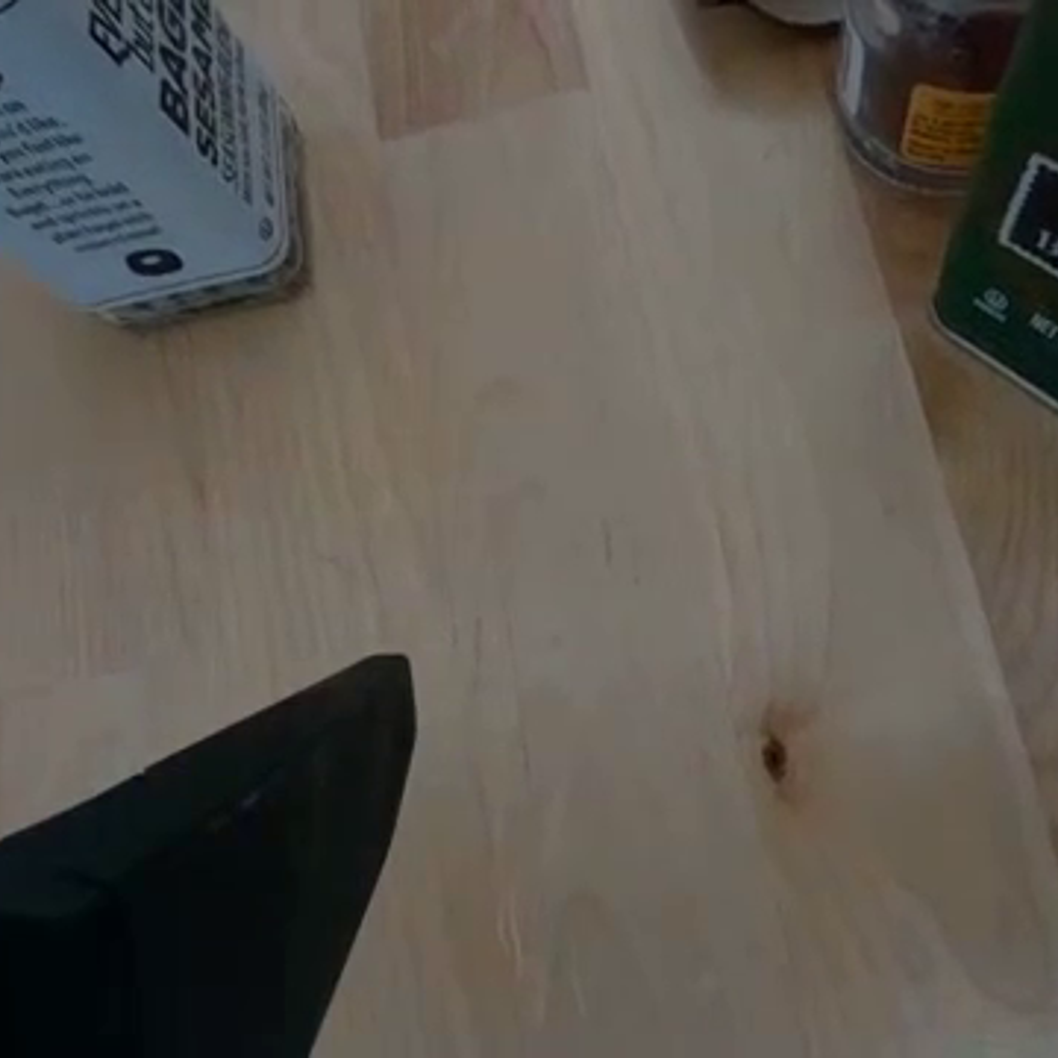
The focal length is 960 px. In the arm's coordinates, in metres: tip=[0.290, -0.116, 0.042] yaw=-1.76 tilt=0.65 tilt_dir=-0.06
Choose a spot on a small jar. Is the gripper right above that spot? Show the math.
Small jar: at (927, 54)
Spot straight below the gripper: (761, 741)
Error right in the picture: about 0.028 m
Error up in the picture: about 0.096 m
Picture right, in the arm's axes = (cos(yaw), sin(yaw)) = (cos(-1.76), sin(-1.76)) = (-0.188, -0.982)
Picture up, in the arm's axes = (-sin(yaw), cos(yaw)) = (0.982, -0.188)
Move = error right * picture right + error up * picture up = 0.028 * (-0.188, -0.982) + 0.096 * (0.982, -0.188) = (0.089, -0.046) m
Goal = tip + move = (0.290, -0.116) + (0.089, -0.046) = (0.379, -0.162) m
Length of the move = sqrt(0.089^2 + (-0.046)^2) = 0.100 m
Lined up (within 0.02 m)? 0.100 >= 0.02, so no
